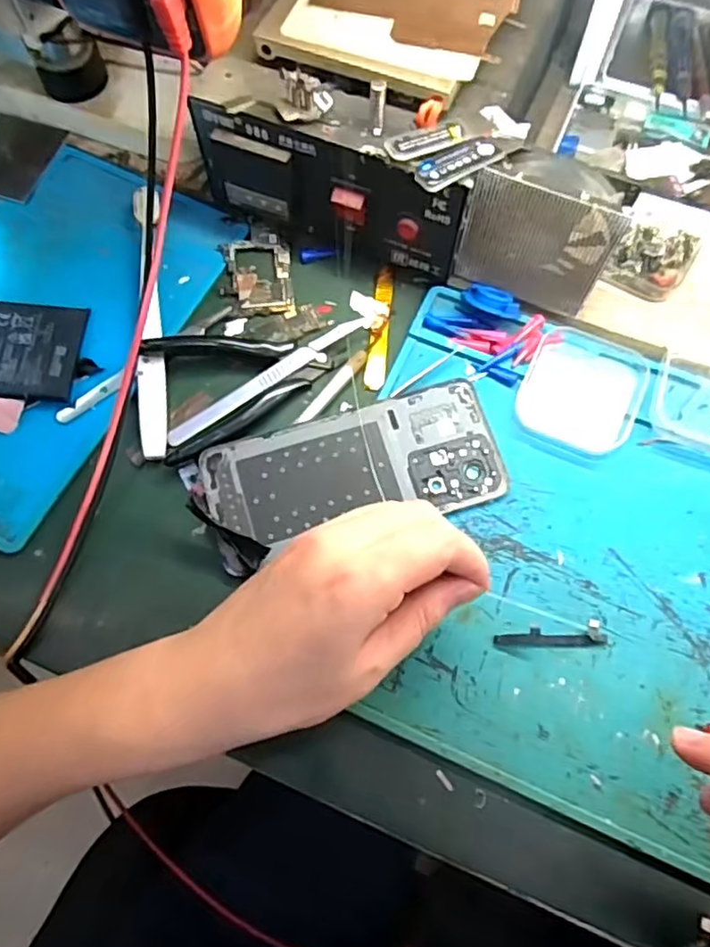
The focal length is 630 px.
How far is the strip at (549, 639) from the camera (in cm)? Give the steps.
Edge pixels: (493, 645), (604, 633)
Real size across the line of sight ≈ 5.5 cm
Apparent size = √((604 - 493)² + (645 - 633)²) = 112 px
Depth = focal length × real size / apparent size = 630 × 5.5 / 112 = 30.9 cm
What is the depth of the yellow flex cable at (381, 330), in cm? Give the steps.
Edge pixels: (388, 269), (372, 392)
Real size across the line of sight ≈ 7.6 cm
Apparent size = √((388 - 372)² + (392 - 269)²) = 124 px
Depth = focal length × real size / apparent size = 630 × 7.6 / 124 = 38.6 cm
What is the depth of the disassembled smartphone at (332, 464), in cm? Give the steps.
Edge pixels: (206, 516), (492, 435)
Real size across the line of sight ≈ 16.1 cm
Apparent size = √((492 - 206)² + (516 - 435)²) = 297 px
Depth = focal length × real size / apparent size = 630 × 16.1 / 297 = 34.2 cm
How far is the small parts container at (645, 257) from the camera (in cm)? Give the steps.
Edge pixels: (667, 227), (635, 297)
Real size across the line of sight ≈ 4.9 cm
Apparent size = √((667 - 635)² + (297 - 227)²) = 77 px
Depth = focal length × real size / apparent size = 630 × 4.9 / 77 = 40.1 cm
